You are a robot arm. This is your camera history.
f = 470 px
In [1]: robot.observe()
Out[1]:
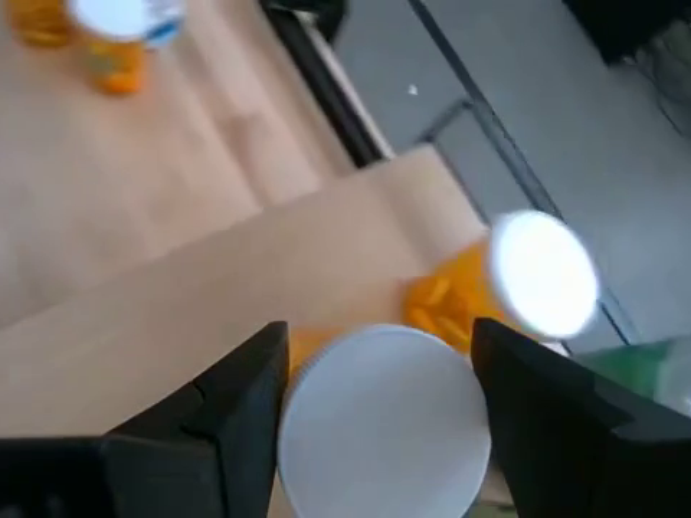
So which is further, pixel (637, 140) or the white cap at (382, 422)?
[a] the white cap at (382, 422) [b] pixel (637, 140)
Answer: b
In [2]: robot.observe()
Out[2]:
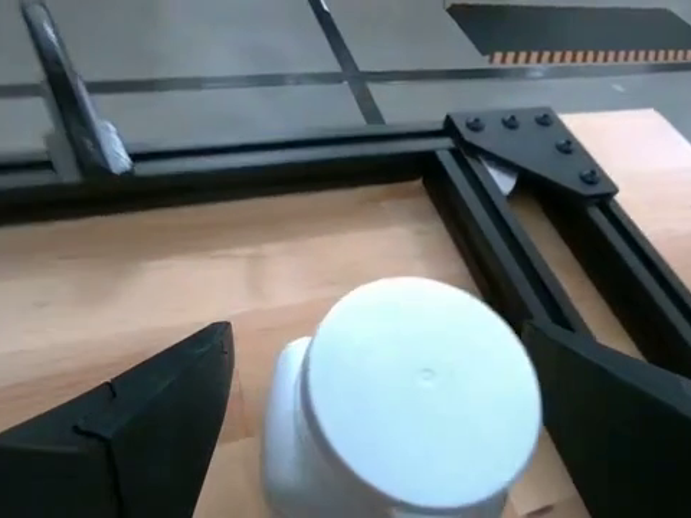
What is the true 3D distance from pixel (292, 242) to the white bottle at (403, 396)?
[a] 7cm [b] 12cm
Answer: b
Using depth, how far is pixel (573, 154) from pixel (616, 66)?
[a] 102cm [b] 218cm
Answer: b
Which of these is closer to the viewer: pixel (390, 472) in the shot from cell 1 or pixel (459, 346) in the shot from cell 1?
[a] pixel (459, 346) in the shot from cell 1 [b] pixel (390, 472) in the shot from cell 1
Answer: b
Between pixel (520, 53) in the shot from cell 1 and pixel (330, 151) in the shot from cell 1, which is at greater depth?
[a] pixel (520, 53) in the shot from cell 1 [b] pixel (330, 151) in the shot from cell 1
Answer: a
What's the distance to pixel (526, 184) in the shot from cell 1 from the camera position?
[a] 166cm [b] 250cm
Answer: a
